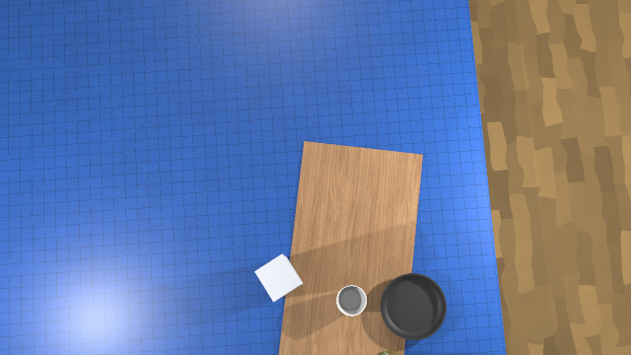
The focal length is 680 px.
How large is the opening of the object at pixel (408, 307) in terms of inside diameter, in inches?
~4.3 inches
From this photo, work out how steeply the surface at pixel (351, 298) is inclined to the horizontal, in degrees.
~0°
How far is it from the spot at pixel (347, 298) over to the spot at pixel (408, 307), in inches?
~4.2 inches
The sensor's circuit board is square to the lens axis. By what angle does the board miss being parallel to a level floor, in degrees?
~8°
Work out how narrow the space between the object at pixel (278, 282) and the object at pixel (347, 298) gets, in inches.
~2.4 inches
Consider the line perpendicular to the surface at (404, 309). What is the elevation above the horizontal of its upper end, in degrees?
~90°
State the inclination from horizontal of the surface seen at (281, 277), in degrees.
~0°
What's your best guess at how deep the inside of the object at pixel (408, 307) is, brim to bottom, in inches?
~0.6 inches
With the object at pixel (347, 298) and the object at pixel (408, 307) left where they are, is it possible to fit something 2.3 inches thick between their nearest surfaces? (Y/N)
N
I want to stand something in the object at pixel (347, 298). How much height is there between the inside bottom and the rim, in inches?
~1.7 inches
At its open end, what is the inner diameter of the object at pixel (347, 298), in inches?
~1.9 inches
